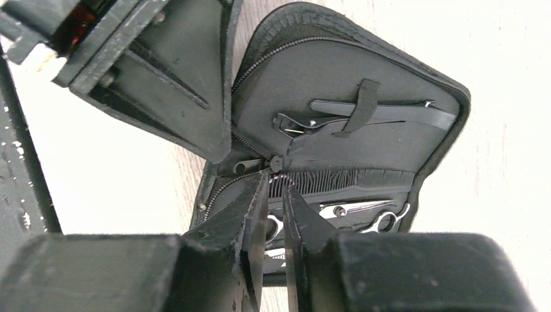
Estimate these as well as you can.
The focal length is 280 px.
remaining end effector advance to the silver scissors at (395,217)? The fingertips would draw even with the silver scissors at (395,217) after a forward move of 4.3 cm.
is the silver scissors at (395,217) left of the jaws No.
